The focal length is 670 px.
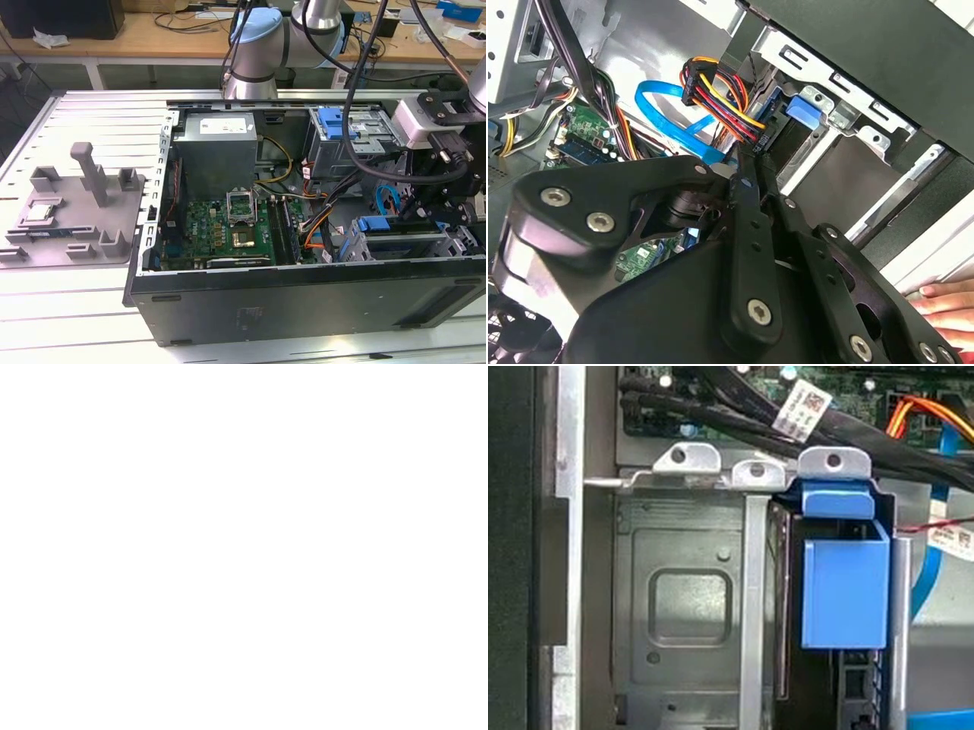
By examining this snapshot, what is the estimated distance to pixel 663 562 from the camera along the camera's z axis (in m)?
0.318

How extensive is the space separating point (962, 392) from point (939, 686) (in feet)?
0.473

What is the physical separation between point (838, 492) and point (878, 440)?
8.4 centimetres

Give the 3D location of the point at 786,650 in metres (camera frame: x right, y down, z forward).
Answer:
(0.014, 0.025, 0.165)

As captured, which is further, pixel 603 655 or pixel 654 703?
pixel 654 703

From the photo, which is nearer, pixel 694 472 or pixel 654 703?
pixel 694 472

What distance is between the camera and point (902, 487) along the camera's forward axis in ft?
0.841

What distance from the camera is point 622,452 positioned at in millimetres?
305

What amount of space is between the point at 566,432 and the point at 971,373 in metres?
0.201

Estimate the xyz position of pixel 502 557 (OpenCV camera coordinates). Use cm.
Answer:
(-4.6, 0.2, 14.5)

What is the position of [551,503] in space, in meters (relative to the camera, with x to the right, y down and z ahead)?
(-0.037, -0.010, 0.148)

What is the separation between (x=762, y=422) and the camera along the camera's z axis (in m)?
0.237

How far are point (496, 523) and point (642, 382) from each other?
0.153m

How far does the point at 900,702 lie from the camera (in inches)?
6.70

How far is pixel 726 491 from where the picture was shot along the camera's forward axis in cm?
16.3

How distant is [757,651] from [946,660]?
0.617 ft

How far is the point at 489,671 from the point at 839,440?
0.442 feet

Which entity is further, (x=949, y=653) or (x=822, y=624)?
(x=949, y=653)

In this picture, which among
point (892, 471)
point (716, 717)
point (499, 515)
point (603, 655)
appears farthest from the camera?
point (716, 717)

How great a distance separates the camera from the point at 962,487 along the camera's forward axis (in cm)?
24.6

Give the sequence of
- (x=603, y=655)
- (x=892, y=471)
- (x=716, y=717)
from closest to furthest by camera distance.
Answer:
(x=892, y=471) → (x=603, y=655) → (x=716, y=717)

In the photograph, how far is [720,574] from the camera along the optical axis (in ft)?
1.040

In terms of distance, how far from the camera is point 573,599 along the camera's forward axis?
15.2 cm
